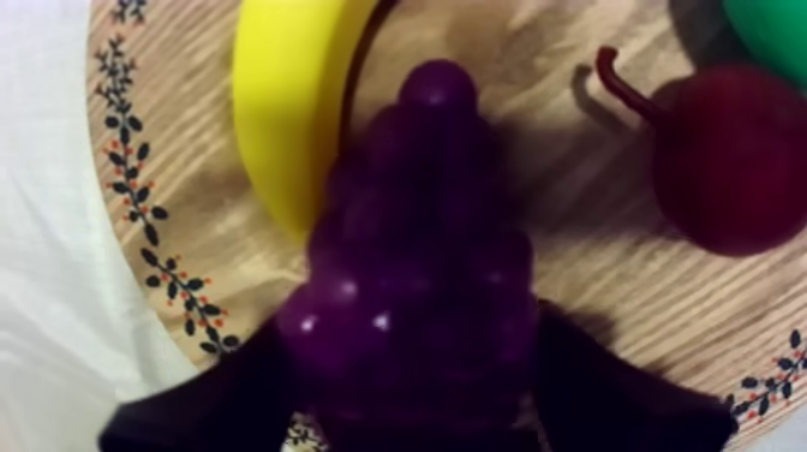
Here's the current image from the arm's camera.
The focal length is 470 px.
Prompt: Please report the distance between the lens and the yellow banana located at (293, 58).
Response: about 10.4 centimeters

